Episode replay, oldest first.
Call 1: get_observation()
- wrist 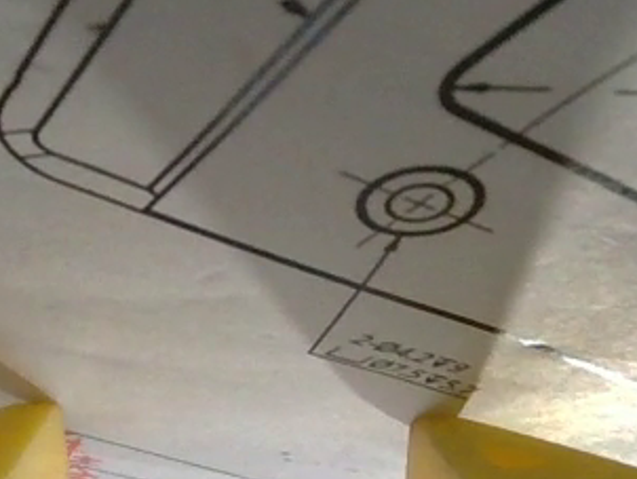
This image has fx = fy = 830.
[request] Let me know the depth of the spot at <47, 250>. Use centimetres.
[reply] 7.2 cm.
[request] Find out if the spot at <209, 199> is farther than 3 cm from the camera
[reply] Yep.
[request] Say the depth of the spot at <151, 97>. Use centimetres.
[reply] 5.9 cm.
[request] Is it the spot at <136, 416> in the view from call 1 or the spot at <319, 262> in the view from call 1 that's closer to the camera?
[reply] The spot at <319, 262> in the view from call 1.
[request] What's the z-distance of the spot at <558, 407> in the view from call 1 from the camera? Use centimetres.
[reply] 9.5 cm.
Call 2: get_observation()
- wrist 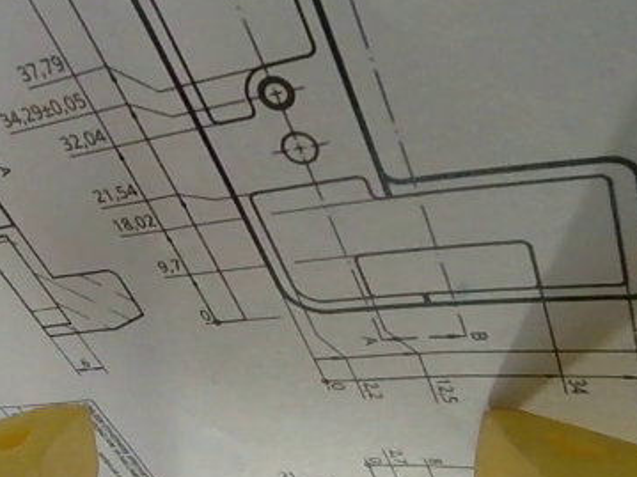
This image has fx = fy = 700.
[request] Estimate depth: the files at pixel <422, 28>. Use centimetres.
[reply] 6.1 cm.
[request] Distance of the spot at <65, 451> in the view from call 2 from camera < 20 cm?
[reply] Yep.
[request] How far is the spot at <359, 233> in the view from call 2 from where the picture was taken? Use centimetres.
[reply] 7.9 cm.
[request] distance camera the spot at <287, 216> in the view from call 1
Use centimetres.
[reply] 7.0 cm.
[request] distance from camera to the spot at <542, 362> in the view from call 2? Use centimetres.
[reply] 8.5 cm.
